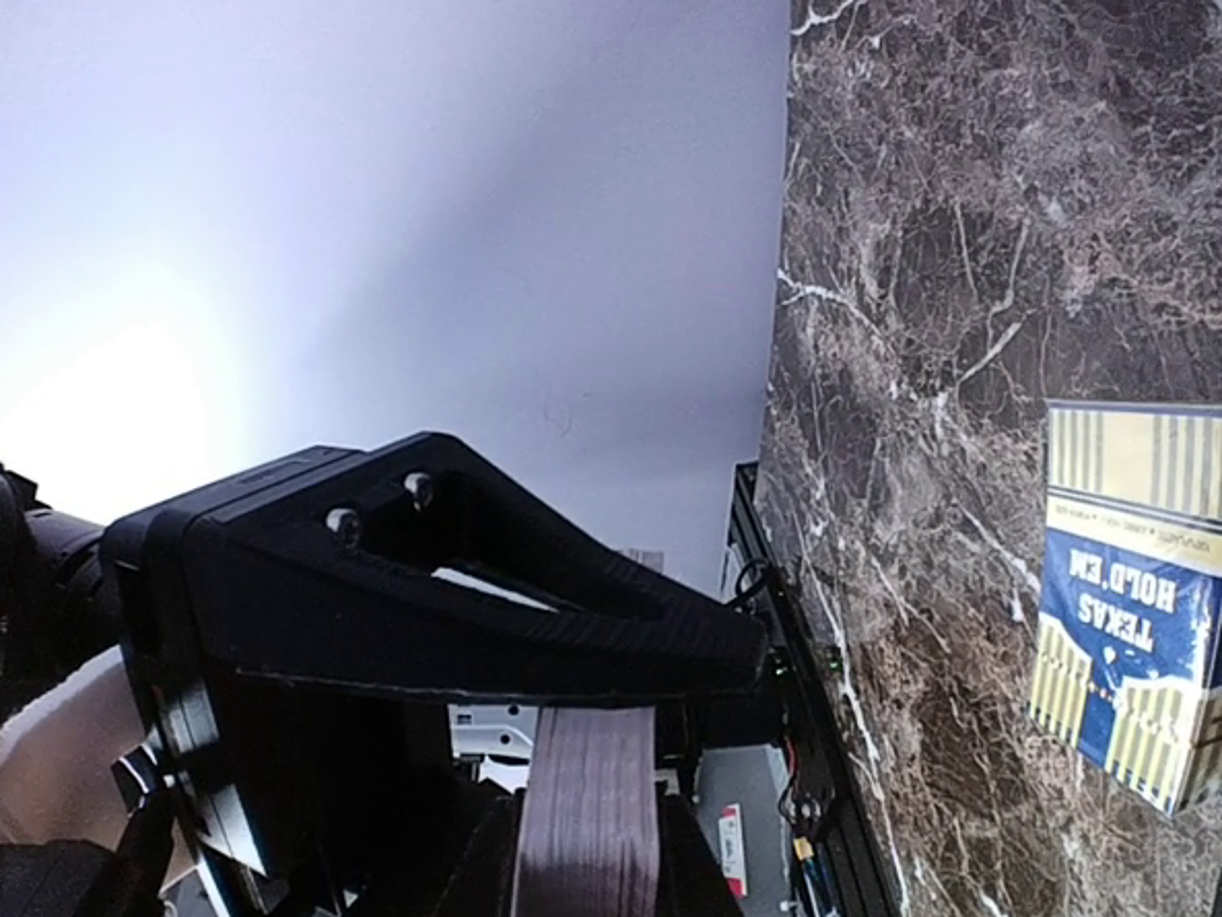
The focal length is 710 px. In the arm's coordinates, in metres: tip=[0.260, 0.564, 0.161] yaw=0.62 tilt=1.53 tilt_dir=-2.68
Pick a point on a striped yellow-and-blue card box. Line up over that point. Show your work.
Striped yellow-and-blue card box: at (1150, 604)
Spot straight below the gripper: (587, 825)
Offset right in the image: about -0.026 m (measured in the arm's xy plane; from this camera angle, the point appears right of the landing spot)
Offset up in the image: about 0.011 m
Image right, in the arm's axes = (cos(yaw), sin(yaw)) = (cos(0.62), sin(0.62)) = (0.814, 0.581)
Image up, in the arm's axes = (-sin(yaw), cos(yaw)) = (-0.581, 0.814)
Move = offset right * image right + offset up * image up = -0.026 * (0.814, 0.581) + 0.011 * (-0.581, 0.814) = (-0.028, -0.006) m
Target = tip + move = (0.260, 0.564) + (-0.028, -0.006) = (0.232, 0.558) m
Distance to move = sqrt((-0.028)^2 + (-0.006)^2) = 0.029 m
Lined up before moving (within 0.02 m)? 0.029 >= 0.02, so no
